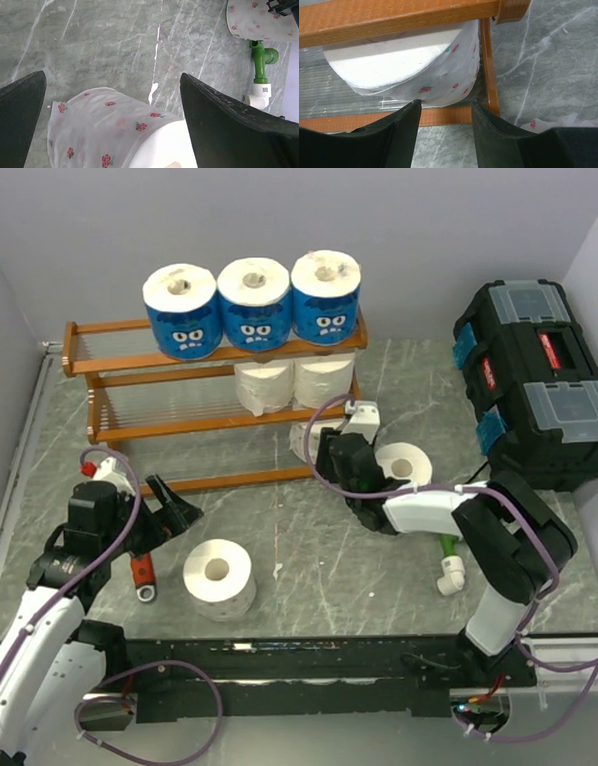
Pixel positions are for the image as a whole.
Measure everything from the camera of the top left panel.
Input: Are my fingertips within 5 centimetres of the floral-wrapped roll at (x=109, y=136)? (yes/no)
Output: No.
